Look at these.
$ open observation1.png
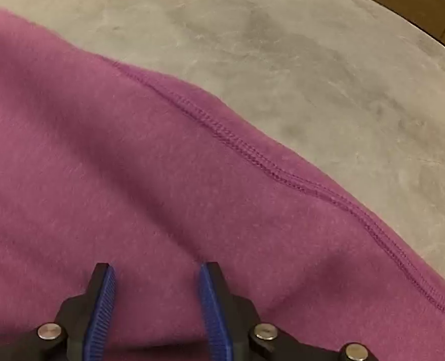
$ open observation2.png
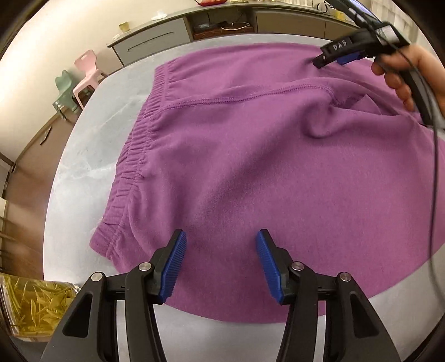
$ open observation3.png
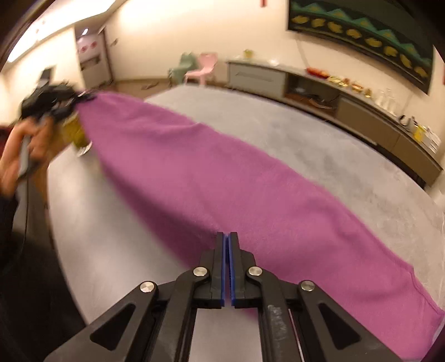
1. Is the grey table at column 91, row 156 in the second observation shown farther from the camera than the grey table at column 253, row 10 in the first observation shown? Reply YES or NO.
NO
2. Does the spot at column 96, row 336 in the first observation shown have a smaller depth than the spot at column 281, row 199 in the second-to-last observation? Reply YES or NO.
YES
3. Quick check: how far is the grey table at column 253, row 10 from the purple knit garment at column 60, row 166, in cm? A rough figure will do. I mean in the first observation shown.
24 centimeters
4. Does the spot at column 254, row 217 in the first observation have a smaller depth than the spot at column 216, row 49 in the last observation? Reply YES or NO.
YES
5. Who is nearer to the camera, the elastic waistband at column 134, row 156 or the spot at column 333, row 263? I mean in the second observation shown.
The spot at column 333, row 263
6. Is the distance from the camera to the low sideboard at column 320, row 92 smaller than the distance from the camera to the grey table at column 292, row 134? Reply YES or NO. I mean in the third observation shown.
NO
